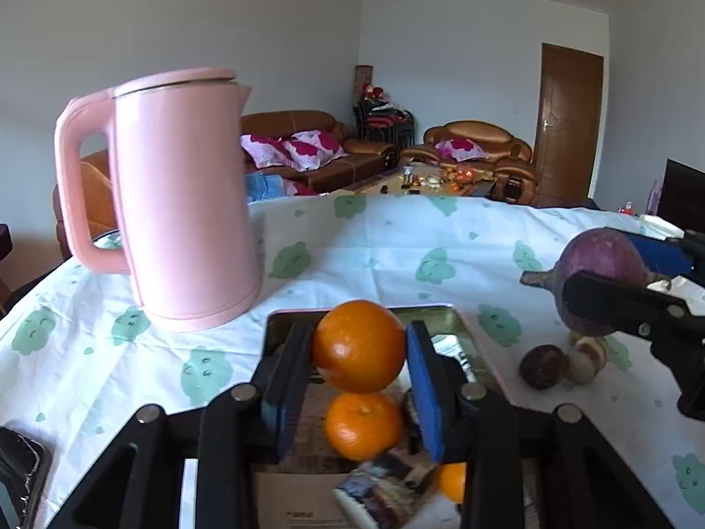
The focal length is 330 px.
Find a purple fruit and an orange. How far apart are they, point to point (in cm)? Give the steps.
Purple fruit: at (606, 252), depth ≈ 10.5 cm
Orange: at (358, 341), depth ≈ 10.8 cm
Difference in the image plane ≈ 10.6 cm
Depth difference = 10.8 − 10.5 = 0.3 cm
Total distance = √(difference in the image plane² + depth difference²) = √(10.6² + 0.3²) = 10.6 cm
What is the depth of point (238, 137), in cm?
27.4
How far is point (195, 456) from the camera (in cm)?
6.3
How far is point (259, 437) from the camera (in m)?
0.066
